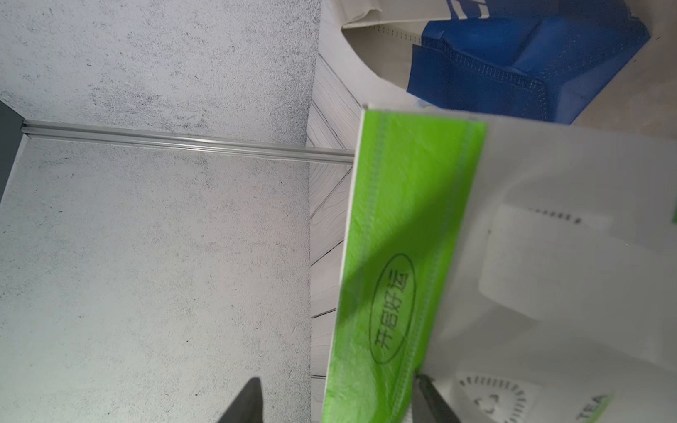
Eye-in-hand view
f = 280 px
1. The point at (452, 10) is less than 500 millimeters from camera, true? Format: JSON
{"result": true}
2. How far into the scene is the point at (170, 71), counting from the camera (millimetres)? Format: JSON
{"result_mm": 554}
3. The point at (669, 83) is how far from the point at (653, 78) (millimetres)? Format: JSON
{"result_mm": 12}
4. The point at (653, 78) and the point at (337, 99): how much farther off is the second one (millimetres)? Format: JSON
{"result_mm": 384}
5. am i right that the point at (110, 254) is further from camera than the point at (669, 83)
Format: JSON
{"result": true}
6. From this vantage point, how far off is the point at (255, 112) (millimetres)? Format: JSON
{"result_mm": 658}
